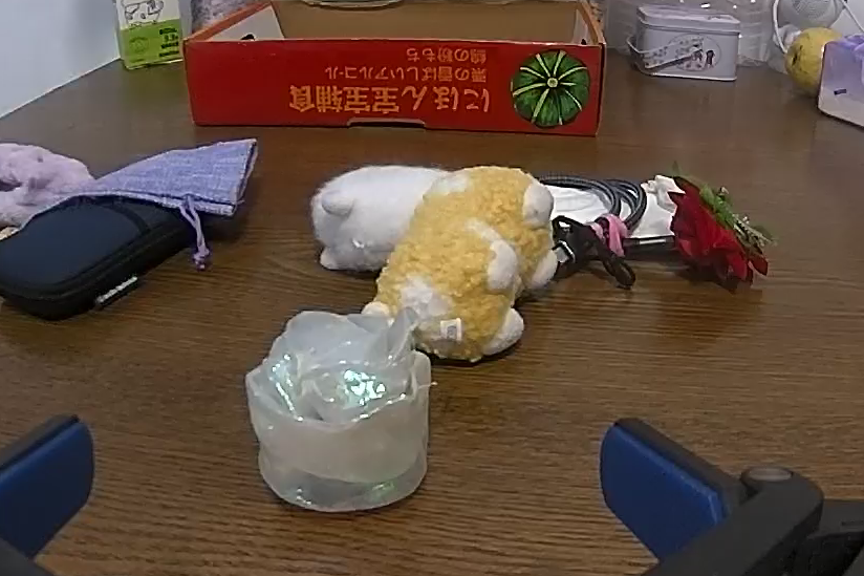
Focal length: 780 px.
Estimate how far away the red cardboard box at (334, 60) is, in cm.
59.9
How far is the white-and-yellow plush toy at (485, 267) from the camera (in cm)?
31.7
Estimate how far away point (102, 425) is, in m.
0.289
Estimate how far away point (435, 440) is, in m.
0.274
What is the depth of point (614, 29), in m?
0.801
